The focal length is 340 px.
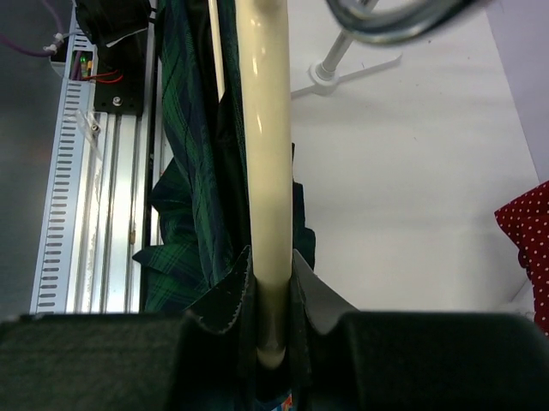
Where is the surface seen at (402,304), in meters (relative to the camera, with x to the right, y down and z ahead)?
(0.196, 0.150, 0.526)

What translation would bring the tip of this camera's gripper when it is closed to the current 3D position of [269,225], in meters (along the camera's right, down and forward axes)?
(-0.001, -0.014, -0.049)

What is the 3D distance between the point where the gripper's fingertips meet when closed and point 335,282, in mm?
386

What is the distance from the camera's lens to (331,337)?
0.140ft

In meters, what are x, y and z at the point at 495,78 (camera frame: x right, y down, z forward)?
(0.482, -0.291, 0.736)

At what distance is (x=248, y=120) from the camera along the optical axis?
9.1cm

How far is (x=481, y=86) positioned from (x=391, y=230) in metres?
0.421

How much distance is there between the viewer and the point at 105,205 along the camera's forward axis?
0.471 meters

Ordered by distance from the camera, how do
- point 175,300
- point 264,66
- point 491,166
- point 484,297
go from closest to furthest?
1. point 264,66
2. point 175,300
3. point 484,297
4. point 491,166

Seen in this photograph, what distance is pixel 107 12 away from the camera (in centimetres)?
41.5

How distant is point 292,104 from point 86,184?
35.5 centimetres

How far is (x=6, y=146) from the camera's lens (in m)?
0.466

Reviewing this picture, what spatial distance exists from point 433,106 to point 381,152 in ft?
0.574

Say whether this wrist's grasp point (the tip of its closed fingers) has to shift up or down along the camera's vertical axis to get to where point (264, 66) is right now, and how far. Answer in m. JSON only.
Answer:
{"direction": "up", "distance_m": 0.056}

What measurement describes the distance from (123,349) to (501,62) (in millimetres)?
961

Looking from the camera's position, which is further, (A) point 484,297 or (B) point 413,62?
(B) point 413,62

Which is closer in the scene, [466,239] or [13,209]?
[13,209]

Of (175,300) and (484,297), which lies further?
(484,297)

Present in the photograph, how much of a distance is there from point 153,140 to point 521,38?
2.578 ft

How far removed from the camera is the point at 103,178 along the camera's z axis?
48.2 cm

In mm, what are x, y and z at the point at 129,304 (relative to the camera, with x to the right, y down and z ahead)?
(-195, 126, 440)

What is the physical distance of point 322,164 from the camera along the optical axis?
0.569 metres

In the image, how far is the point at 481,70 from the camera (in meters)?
0.734

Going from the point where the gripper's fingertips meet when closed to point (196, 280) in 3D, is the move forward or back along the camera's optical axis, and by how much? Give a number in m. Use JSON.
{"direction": "forward", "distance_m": 0.282}

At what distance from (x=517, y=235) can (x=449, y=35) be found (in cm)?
50.5

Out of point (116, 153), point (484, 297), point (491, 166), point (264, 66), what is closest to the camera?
point (264, 66)

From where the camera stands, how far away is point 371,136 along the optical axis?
2.002ft
